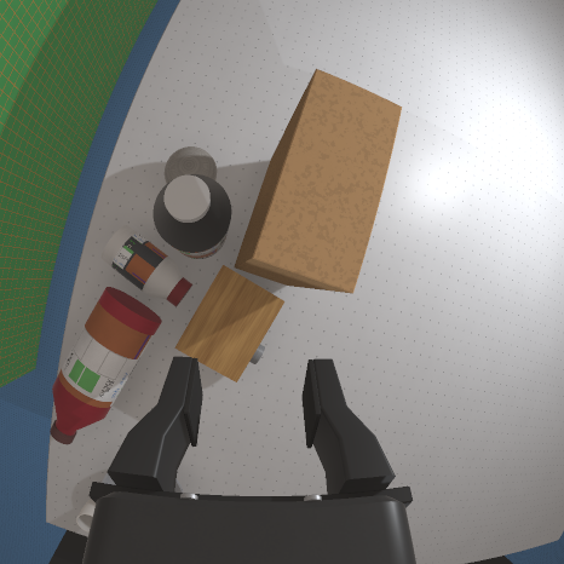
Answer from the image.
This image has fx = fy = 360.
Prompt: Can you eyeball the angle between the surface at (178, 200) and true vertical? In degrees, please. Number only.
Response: 90

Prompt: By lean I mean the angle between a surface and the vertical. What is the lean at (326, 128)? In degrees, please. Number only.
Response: 90

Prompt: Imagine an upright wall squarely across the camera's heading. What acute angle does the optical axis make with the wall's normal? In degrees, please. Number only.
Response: 79

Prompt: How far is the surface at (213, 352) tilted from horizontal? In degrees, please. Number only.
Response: 0

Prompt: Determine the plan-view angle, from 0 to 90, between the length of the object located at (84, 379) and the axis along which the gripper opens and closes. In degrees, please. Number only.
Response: 58

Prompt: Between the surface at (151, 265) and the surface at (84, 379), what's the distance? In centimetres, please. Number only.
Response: 13

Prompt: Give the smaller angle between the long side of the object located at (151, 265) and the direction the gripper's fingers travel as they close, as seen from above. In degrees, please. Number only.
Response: 36

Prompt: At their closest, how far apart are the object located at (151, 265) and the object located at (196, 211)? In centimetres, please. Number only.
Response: 1

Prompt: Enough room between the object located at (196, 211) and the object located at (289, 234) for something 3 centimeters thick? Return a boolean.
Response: False

